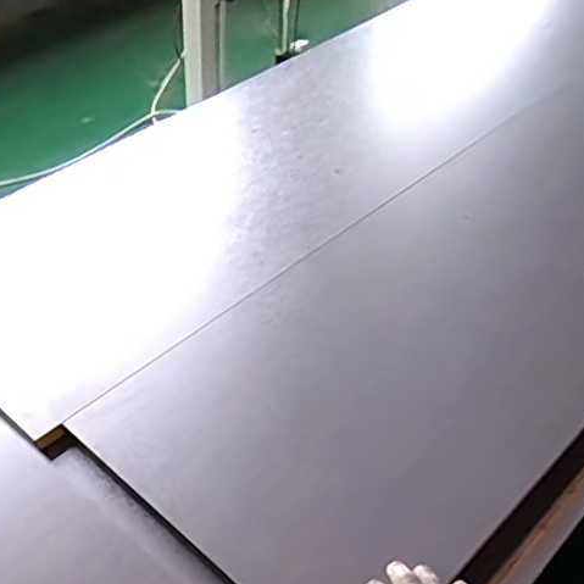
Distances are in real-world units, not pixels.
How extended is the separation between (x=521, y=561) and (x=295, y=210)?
1.683ft

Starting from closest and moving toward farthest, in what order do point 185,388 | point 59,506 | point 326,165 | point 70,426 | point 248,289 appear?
point 59,506
point 70,426
point 185,388
point 248,289
point 326,165

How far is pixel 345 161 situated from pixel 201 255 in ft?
0.934

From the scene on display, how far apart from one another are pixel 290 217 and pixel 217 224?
0.095 metres

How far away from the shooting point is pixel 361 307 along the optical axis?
90.4 cm

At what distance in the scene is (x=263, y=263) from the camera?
0.890 meters

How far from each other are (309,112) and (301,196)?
23.3cm

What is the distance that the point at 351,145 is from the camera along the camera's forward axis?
110.0 cm

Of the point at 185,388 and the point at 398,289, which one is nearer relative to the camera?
the point at 185,388

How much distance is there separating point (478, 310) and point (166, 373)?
0.394 m

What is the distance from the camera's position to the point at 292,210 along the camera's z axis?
979 mm

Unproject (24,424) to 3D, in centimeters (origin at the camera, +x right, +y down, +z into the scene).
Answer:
(-26.0, 12.8, 69.1)

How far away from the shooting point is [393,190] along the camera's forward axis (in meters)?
1.036

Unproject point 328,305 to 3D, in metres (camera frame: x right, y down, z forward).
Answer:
(0.042, 0.017, 0.889)

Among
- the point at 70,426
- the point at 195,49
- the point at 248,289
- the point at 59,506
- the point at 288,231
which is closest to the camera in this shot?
the point at 59,506

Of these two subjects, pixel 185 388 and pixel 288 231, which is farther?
pixel 288 231

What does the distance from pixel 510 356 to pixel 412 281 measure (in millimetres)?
148

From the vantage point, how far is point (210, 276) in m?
0.858

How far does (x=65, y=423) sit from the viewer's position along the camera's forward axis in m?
0.690

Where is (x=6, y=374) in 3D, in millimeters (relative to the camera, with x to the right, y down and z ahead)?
(-293, 84, 733)

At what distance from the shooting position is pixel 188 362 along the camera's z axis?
77.8 cm

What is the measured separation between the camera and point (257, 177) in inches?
40.63

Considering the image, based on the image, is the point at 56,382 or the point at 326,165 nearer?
the point at 56,382
